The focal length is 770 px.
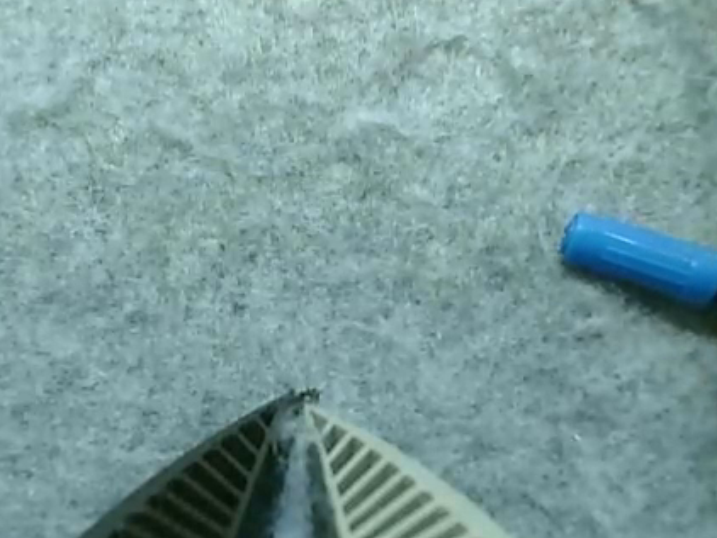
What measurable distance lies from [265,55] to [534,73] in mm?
51

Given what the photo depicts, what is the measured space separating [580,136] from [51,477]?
0.114m

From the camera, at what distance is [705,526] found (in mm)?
133

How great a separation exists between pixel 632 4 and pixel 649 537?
100 millimetres

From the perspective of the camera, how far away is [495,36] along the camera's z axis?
152mm

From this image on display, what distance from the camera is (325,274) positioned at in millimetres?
140

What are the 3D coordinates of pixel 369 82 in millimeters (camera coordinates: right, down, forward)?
(2, -35, 149)

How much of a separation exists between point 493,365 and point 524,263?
2.0 cm

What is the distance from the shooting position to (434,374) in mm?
137

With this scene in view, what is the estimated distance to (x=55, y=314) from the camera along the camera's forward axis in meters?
0.136

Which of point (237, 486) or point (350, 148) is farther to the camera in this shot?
point (350, 148)

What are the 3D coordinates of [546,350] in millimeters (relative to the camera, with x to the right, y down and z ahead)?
(34, 15, 139)

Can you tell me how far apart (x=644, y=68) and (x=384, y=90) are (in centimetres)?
4.9

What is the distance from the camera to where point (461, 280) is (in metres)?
0.141

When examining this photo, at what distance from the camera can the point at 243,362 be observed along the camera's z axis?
5.33 inches

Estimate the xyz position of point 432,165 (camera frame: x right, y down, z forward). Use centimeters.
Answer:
(1.4, -1.9, 14.6)

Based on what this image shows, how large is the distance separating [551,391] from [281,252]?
0.055 m

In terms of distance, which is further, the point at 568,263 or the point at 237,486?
the point at 568,263

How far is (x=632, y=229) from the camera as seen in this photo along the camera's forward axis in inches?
5.46

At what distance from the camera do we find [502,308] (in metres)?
0.140

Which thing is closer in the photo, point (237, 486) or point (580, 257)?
point (237, 486)
